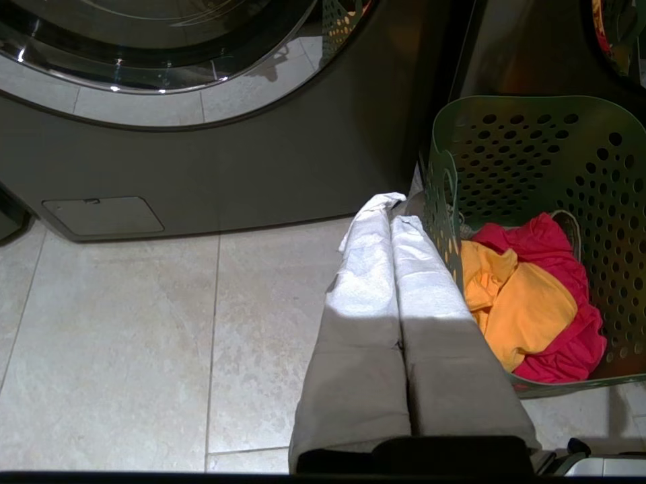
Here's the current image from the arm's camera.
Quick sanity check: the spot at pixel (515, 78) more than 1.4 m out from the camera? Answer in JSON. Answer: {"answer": false}
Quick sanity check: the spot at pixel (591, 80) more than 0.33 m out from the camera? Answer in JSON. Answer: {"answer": true}
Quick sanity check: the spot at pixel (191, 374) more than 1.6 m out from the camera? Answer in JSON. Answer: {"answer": false}
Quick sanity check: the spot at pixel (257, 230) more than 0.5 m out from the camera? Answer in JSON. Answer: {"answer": true}
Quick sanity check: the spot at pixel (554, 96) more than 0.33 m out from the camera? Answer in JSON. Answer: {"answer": true}
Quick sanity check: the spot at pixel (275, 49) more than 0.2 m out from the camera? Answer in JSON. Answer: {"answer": true}
